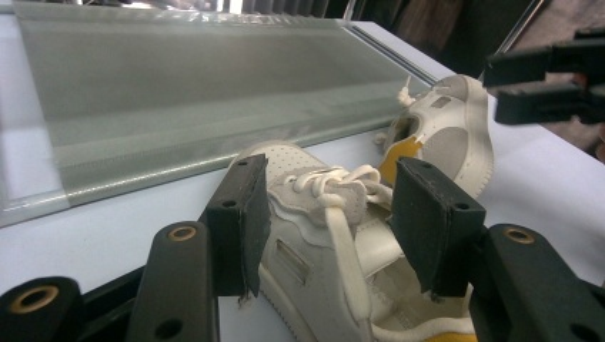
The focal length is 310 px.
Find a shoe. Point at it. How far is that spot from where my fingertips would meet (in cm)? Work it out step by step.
Where the fingertips would meet: at (329, 191), depth ~ 11.4 cm
Shoe: at (437, 133), depth ~ 21.9 cm
Ahead = object depth - fingertip depth = 21.9 - 11.4 = 10.5 cm
Right of the fingertips ~ 8.6 cm
Down from the fingertips ~ -3.5 cm
Total distance = sqrt(ahead**2 + right**2 + down**2) = sqrt(10.5**2 + 8.6**2 + (-3.5)**2) = 14.0 cm
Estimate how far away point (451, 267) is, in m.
0.076
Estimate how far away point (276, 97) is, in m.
0.302
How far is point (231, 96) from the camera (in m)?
0.283
